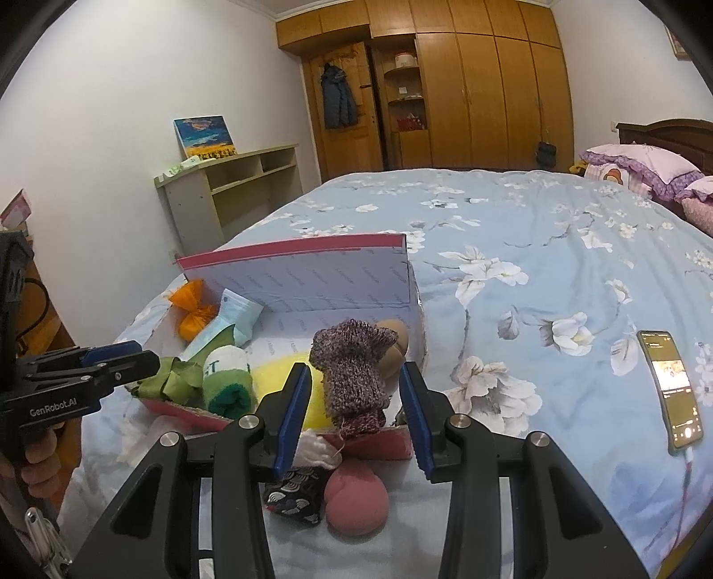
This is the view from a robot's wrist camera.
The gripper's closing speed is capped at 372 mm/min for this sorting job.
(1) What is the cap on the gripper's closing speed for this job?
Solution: The gripper's closing speed is capped at 372 mm/min.
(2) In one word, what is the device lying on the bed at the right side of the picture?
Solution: Phone
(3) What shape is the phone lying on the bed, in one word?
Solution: Rectangular
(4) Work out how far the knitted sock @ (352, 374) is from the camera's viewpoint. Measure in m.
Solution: 0.14
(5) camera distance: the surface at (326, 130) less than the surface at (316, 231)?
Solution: No
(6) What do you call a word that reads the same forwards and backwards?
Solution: A word that reads the same in both directions is called a palindrome.
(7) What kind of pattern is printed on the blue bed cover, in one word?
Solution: Floral
